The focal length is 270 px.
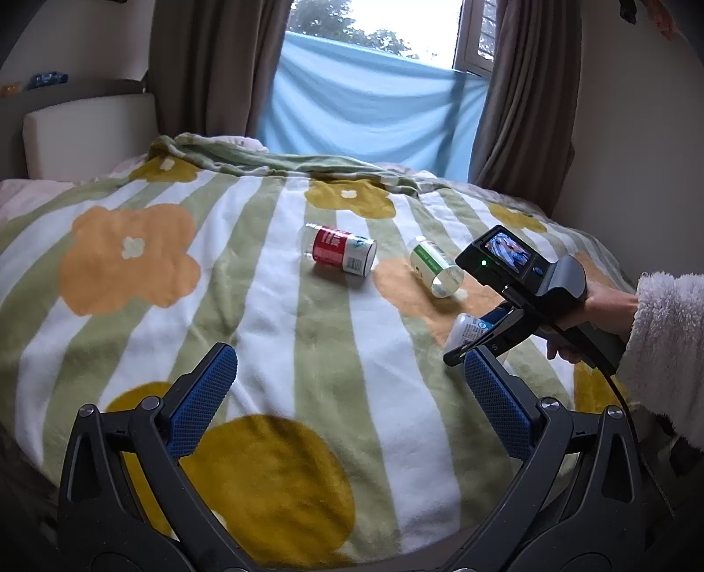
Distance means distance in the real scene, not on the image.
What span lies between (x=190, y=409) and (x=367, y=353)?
9.74 inches

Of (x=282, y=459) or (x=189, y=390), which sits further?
(x=282, y=459)

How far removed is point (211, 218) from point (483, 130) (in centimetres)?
123.8

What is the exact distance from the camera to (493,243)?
23.7 cm

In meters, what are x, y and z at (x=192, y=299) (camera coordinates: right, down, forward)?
(-0.213, 0.038, 0.317)

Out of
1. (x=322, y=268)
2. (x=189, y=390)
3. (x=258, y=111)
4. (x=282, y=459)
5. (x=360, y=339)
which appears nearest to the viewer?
(x=189, y=390)

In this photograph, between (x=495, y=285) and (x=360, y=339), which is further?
(x=360, y=339)

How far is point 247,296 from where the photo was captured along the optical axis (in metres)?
0.34

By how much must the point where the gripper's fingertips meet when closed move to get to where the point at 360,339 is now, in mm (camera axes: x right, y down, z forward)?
(10, 48, 189)

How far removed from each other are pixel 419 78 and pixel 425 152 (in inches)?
15.22

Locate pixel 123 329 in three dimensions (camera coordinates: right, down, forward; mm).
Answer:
(-270, 69, 231)

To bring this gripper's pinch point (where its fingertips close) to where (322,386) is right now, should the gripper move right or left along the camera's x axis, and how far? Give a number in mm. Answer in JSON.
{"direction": "left", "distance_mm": 29}

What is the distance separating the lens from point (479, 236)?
638mm

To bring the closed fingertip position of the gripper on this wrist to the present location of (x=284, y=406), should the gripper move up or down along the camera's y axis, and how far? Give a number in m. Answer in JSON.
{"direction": "down", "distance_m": 0.090}

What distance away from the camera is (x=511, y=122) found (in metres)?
0.98

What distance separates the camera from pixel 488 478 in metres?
0.18

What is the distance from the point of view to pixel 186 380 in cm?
7.7

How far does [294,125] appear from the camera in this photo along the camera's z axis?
1.09 meters

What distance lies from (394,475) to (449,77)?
4.935ft

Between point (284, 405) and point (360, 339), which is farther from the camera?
point (360, 339)

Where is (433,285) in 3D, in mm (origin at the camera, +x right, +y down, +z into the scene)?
(126, 22, 407)

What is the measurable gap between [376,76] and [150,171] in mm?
1019

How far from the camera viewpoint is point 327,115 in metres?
1.09

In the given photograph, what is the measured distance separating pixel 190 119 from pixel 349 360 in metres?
1.13

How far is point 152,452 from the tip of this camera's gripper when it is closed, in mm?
102

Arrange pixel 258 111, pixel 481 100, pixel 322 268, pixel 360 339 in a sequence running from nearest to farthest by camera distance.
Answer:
pixel 360 339, pixel 322 268, pixel 258 111, pixel 481 100

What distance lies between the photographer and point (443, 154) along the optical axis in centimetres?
127.0
